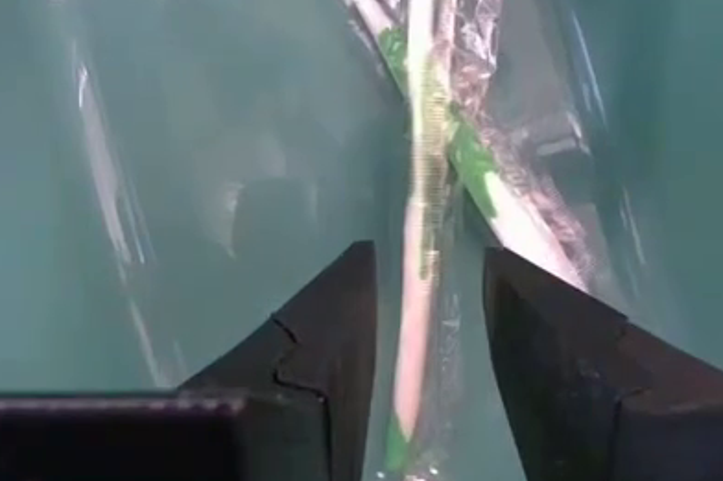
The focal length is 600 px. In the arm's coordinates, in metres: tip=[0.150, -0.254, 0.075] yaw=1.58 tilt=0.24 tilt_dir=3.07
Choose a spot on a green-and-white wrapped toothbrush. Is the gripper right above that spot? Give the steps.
Green-and-white wrapped toothbrush: at (421, 198)
Going straight down, the gripper lands at: (408, 207)
Offset right in the picture ≈ 0.003 m
Offset up in the picture ≈ 0.003 m
Picture right, in the arm's axes = (cos(yaw), sin(yaw)) = (cos(1.58), sin(1.58)) = (-0.009, 1.000)
Picture up, in the arm's axes = (-sin(yaw), cos(yaw)) = (-1.000, -0.009)
Move = offset right × picture right + offset up × picture up = 0.003 × (-0.009, 1.000) + 0.003 × (-1.000, -0.009) = (-0.003, 0.003) m
Goal = tip + move = (0.150, -0.254) + (-0.003, 0.003) = (0.147, -0.251) m
Length of the move = √((-0.003)² + 0.003²) = 0.004 m
Lined up (within 0.02 m)? 0.004 < 0.02, so yes
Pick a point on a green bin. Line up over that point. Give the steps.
Green bin: at (668, 104)
Going straight down, the gripper lands at: (408, 207)
Offset right in the picture ≈ 0.061 m
Offset up in the picture ≈ 0.029 m
Picture right, in the arm's axes = (cos(yaw), sin(yaw)) = (cos(1.58), sin(1.58)) = (-0.009, 1.000)
Picture up, in the arm's axes = (-sin(yaw), cos(yaw)) = (-1.000, -0.009)
Move = offset right × picture right + offset up × picture up = 0.061 × (-0.009, 1.000) + 0.029 × (-1.000, -0.009) = (-0.030, 0.061) m
Goal = tip + move = (0.150, -0.254) + (-0.030, 0.061) = (0.120, -0.193) m
Length of the move = √((-0.030)² + 0.061²) = 0.068 m
Lined up already (within 0.02 m)? 0.068 ≥ 0.02, so no
